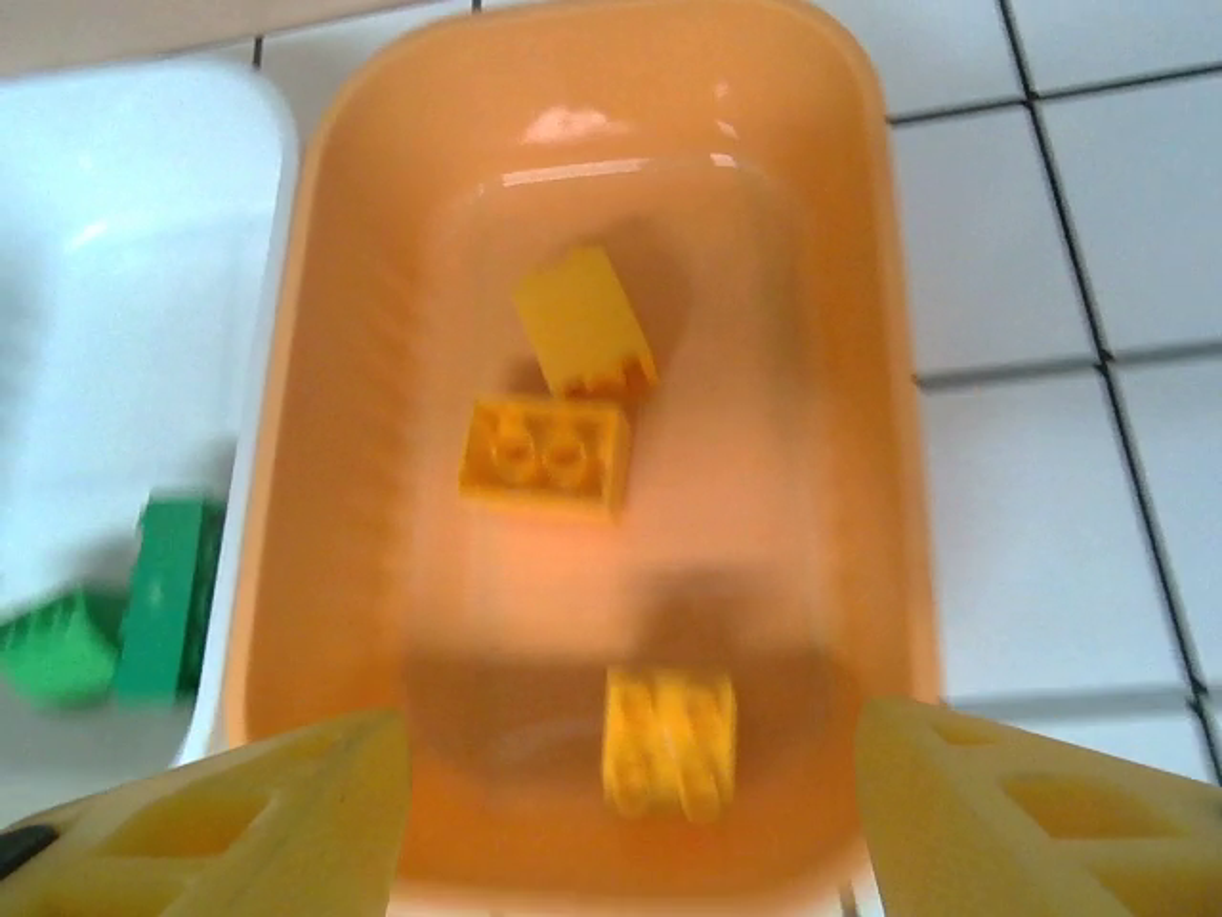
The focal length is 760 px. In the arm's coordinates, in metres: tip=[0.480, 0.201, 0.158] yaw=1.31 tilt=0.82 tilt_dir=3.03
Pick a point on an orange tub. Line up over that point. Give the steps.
Orange tub: at (850, 383)
Where the gripper would land: (690, 740)
Offset right in the picture ≈ 0.048 m
Offset up in the picture ≈ 0.091 m
Picture right, in the arm's axes = (cos(yaw), sin(yaw)) = (cos(1.31), sin(1.31)) = (0.258, 0.966)
Picture up, in the arm's axes = (-sin(yaw), cos(yaw)) = (-0.966, 0.258)
Move = offset right · picture right + offset up · picture up = 0.048 · (0.258, 0.966) + 0.091 · (-0.966, 0.258) = (-0.076, 0.070) m
Goal = tip + move = (0.480, 0.201) + (-0.076, 0.070) = (0.404, 0.271) m
Length of the move = √((-0.076)² + 0.070²) = 0.103 m
Lined up to begin with (within 0.02 m)? 0.103 ≥ 0.02, so no
